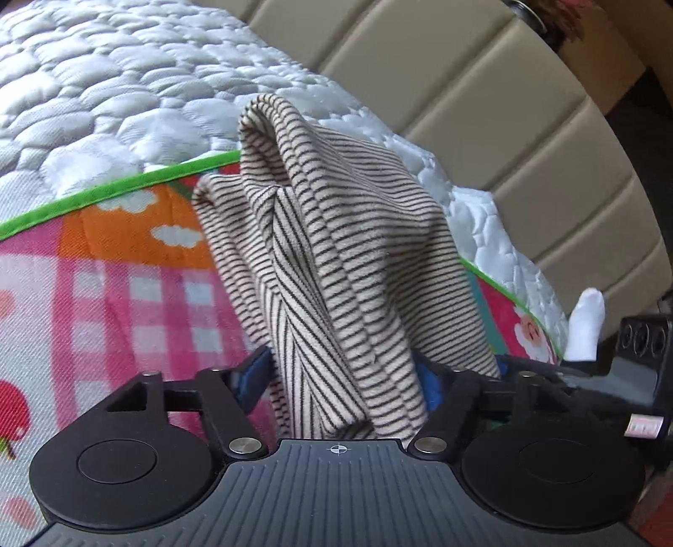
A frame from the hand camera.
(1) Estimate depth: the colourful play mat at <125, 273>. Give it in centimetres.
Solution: About 13.1 centimetres.
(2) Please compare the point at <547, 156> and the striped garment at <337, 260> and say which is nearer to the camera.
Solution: The striped garment at <337, 260>.
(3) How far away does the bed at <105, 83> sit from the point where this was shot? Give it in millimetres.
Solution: About 181 millimetres.
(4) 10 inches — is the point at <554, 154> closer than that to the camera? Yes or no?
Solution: No.
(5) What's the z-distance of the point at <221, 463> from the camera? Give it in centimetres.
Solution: About 5.8 centimetres.
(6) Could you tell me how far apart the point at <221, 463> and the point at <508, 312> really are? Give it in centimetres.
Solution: About 37.5 centimetres.
